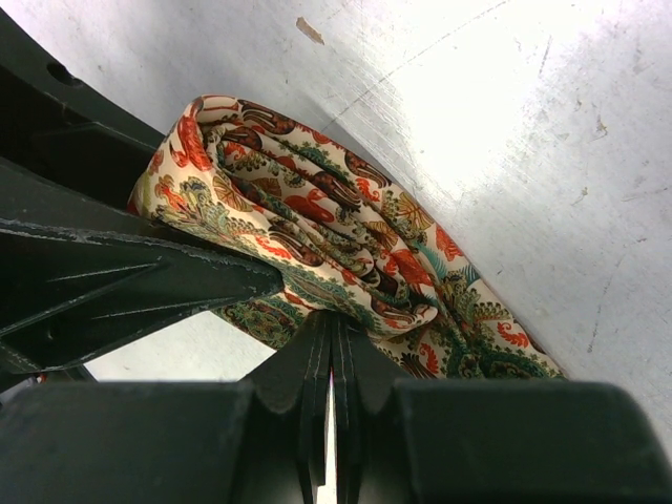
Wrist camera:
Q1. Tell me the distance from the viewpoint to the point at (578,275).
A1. roughly 0.117 metres

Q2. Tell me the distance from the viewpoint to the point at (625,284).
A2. roughly 0.111 metres

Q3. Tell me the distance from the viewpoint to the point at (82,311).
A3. roughly 0.129 metres

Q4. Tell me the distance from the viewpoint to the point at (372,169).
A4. roughly 0.133 metres

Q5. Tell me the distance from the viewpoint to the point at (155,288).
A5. roughly 0.124 metres

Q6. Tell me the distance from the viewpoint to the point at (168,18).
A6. roughly 0.163 metres

